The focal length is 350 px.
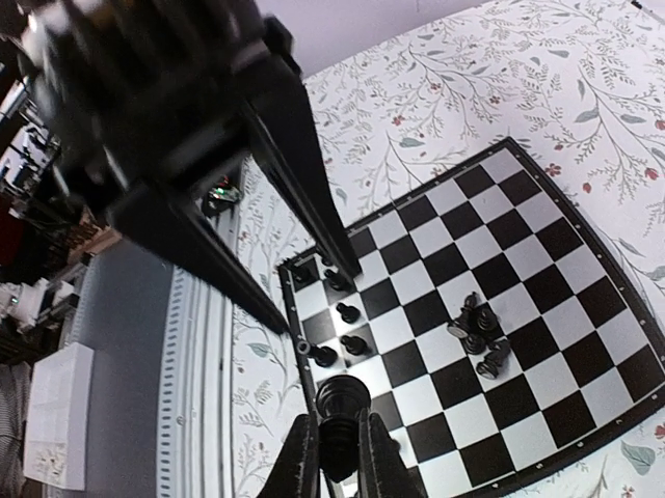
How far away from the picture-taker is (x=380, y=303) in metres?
0.300

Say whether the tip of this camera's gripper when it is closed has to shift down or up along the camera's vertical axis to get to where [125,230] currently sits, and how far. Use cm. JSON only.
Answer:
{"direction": "up", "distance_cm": 5.8}

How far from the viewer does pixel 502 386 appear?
0.220 metres

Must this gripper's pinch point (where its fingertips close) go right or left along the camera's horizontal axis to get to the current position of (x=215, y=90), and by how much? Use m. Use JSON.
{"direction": "left", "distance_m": 0.040}

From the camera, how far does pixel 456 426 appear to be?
0.727 feet

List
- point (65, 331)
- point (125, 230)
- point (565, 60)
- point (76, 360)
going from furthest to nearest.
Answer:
1. point (65, 331)
2. point (76, 360)
3. point (565, 60)
4. point (125, 230)

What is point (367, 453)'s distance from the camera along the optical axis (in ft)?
0.231

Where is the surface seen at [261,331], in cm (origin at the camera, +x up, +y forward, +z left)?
(-9.2, 37.1, 7.9)

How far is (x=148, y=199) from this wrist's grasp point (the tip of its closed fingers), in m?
0.091

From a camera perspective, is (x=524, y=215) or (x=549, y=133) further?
(x=549, y=133)

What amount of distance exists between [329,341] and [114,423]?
0.386 m

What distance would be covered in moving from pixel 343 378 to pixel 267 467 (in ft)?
0.803

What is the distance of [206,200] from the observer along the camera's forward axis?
0.525 m

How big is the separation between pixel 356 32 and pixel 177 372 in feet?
2.085

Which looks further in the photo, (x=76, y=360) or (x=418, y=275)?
(x=76, y=360)

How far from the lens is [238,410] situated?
1.095ft

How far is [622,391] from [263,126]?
10.57 inches

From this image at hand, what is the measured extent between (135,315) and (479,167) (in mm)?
532

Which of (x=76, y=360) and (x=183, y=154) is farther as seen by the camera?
(x=76, y=360)

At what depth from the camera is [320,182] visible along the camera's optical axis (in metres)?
0.123

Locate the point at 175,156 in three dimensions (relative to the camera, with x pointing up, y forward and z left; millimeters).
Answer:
(29, 104, 52)

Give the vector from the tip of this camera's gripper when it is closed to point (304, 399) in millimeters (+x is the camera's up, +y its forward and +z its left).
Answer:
(-82, 197, 27)

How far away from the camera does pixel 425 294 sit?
28.5 centimetres

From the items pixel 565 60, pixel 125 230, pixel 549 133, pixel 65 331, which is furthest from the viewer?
pixel 65 331

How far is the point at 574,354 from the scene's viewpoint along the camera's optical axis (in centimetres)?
20.4

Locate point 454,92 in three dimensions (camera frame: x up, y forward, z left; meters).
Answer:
(0.197, 0.407, -0.154)

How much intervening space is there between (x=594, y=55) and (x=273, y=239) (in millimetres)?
488
